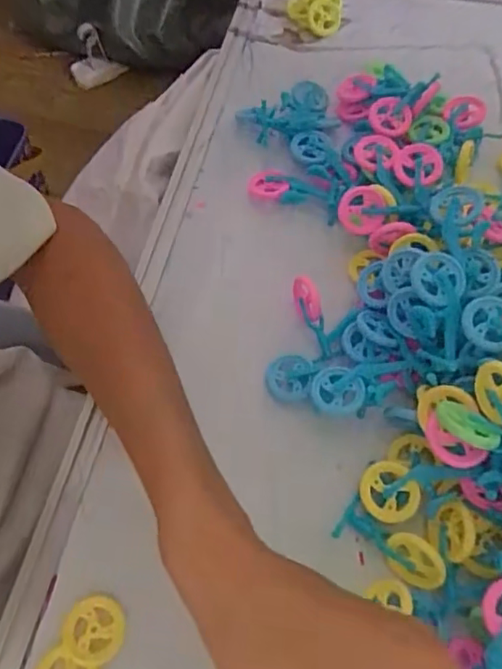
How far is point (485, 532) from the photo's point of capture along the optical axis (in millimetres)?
307

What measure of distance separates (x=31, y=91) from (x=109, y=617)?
1337 mm

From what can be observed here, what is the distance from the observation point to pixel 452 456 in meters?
0.282

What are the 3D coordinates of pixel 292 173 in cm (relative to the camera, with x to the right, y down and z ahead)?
(3.0, -11.4, 39.3)

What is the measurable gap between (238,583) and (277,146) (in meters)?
0.300

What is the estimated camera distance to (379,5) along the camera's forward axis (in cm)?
48.2

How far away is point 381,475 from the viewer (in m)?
0.311

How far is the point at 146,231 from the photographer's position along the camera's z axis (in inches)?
17.27

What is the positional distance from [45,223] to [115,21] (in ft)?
3.119

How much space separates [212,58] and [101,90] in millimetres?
868

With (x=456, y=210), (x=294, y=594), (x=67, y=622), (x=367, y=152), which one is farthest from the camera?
(x=367, y=152)

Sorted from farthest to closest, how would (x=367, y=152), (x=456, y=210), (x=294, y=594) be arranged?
1. (x=367, y=152)
2. (x=456, y=210)
3. (x=294, y=594)

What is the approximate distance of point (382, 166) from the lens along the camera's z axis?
36.8cm

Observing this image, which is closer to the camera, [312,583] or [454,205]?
[312,583]

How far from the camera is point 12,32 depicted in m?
1.262

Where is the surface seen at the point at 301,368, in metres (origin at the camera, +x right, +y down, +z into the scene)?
(0.029, 0.019, 0.339)

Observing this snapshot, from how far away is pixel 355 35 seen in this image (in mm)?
464

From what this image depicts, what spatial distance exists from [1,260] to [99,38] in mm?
1032

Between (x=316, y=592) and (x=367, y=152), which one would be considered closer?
(x=316, y=592)

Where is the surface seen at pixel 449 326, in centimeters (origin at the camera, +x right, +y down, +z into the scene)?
(10.5, -0.5, 30.5)

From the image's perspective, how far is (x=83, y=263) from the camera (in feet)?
1.050

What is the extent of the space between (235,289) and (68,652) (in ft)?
0.748
